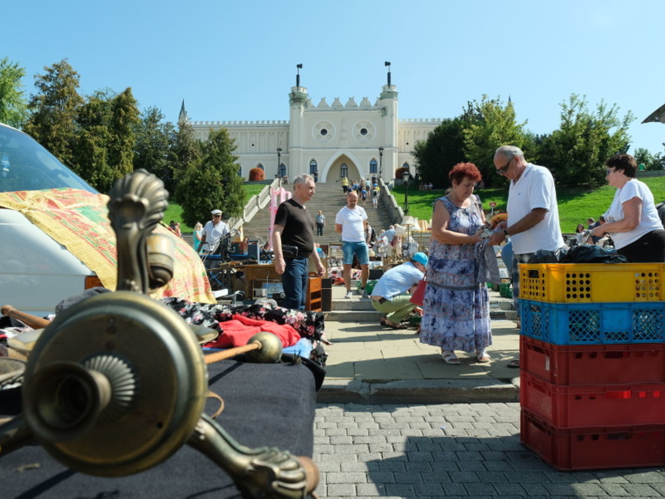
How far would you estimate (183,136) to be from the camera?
6284 cm

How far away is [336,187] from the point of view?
63843 millimetres

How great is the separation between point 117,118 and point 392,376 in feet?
133

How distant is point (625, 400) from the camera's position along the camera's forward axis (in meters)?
3.26

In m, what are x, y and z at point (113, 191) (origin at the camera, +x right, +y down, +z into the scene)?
(-0.47, -0.12, 1.24)

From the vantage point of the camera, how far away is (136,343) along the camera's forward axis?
1122 millimetres

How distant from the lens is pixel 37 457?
1569 millimetres

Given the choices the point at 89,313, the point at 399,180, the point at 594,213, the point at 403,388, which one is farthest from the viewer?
the point at 399,180

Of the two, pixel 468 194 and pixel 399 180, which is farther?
pixel 399 180

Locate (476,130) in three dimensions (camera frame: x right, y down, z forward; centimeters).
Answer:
(1448, -1192, 5807)

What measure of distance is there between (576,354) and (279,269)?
11.8 feet

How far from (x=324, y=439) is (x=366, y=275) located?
783 cm

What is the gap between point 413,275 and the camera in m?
8.17

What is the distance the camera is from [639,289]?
10.9ft

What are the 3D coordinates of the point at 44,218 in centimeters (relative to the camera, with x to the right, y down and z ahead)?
(-218, -23, 438)

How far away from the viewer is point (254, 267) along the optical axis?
10283mm

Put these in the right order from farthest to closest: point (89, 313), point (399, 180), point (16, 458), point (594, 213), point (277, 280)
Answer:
point (399, 180) → point (594, 213) → point (277, 280) → point (16, 458) → point (89, 313)

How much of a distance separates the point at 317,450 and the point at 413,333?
4.62m

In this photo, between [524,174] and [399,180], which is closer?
[524,174]

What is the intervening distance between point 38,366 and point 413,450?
3.00 meters

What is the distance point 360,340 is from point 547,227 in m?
3.20

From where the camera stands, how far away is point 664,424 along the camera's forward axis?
3296 mm

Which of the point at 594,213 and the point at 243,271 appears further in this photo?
the point at 594,213
